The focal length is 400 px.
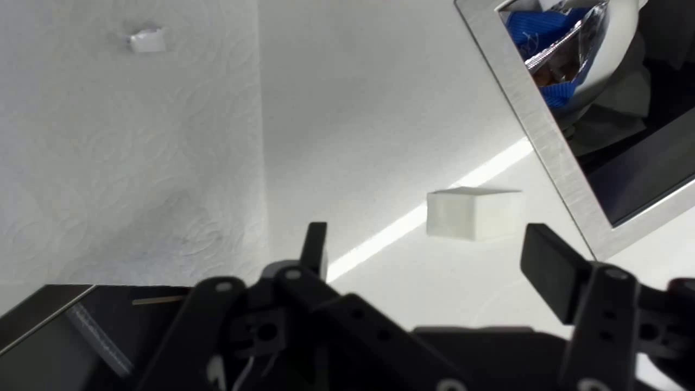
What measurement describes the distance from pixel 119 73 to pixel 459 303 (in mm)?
245

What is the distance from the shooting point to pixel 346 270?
0.25 m

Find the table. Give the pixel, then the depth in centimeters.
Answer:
(370, 98), 22.9 centimeters

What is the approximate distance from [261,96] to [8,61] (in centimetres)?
13.4

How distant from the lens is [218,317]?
9.6cm

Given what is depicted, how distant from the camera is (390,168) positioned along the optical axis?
239 millimetres

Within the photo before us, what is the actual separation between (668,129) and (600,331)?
0.30m

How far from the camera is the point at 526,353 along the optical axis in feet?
0.29

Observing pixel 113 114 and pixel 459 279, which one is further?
pixel 459 279

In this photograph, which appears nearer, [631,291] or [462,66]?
[631,291]

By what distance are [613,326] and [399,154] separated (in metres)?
0.16

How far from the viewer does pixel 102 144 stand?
0.23 m

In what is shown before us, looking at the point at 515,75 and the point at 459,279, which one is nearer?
the point at 515,75

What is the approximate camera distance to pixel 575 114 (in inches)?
16.88

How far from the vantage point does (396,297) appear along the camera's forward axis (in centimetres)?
25.9

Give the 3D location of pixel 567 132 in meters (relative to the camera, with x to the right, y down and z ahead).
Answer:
(0.248, -0.074, 0.455)

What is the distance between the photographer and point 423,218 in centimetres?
24.7

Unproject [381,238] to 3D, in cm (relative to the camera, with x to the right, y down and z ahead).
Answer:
(2.0, 2.6, 24.9)
